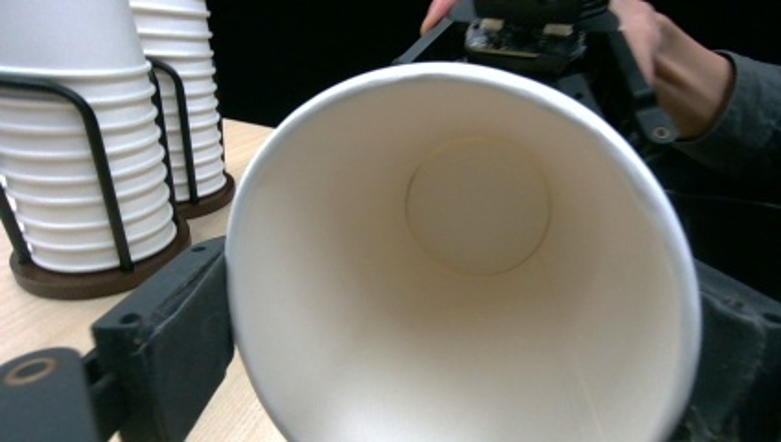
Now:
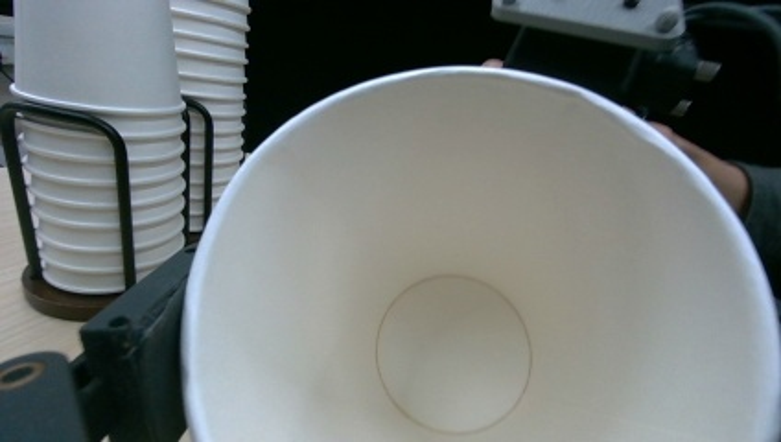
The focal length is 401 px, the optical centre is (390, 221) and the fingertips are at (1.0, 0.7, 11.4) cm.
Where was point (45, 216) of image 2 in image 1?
[21, 196]
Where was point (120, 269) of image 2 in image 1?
[111, 244]
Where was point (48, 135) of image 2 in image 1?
[9, 108]
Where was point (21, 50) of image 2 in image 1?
out of view
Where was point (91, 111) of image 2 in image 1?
[49, 77]
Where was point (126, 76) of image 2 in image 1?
[81, 35]
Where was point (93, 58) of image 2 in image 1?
[40, 16]
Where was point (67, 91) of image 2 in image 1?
[19, 56]
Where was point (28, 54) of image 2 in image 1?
out of view
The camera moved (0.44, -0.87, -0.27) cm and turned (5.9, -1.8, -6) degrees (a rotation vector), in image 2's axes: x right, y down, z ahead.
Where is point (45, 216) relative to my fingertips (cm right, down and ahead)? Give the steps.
In image 1: (21, 196)
Lens distortion: small
Without the rotation = (21, 196) rotated by (-5.9, 1.8, 6) degrees = (48, 201)
Disparity in y = 201 − 216 = -15 px
Pixels from centre = 201 − 221 = -20 px
Depth = (focal length × move down − pixels from centre × move ahead) ÷ disparity = (401 × (-0.87) − (-20) × (-0.27)) ÷ (-15) = (-348.87 − 5.4) ÷ (-15) = -354.27 ÷ (-15) = 23.6 cm
Right of the camera ≈ -20.6 cm
Down from the camera ≈ -0.3 cm
Offset = (right, down, depth) − fingertips = (-20.6, -0.3, 23.6) − (1.0, 0.7, 11.4) = (-21.6, -1.0, 12.2) cm
Between the fingers? no
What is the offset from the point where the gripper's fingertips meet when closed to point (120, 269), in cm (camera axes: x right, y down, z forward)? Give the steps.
In image 1: (111, 244)
Lens distortion: small
Without the rotation = (111, 244) rotated by (-5.9, 1.8, 6) degrees = (124, 256)
Disparity in y = 256 − 269 = -13 px
Pixels from centre = 256 − 221 = 35 px
Depth = (focal length × move down − pixels from centre × move ahead) ÷ disparity = (401 × (-0.87) − 35 × (-0.27)) ÷ (-13) = (-348.87 − (-9.45)) ÷ (-13) = -339.42 ÷ (-13) = 26.1 cm
Right of the camera ≈ -17.7 cm
Down from the camera ≈ 3.2 cm
Offset = (right, down, depth) − fingertips = (-17.7, 3.2, 26.1) − (1.0, 0.7, 11.4) = (-18.7, 2.5, 14.7) cm
Between the fingers? no
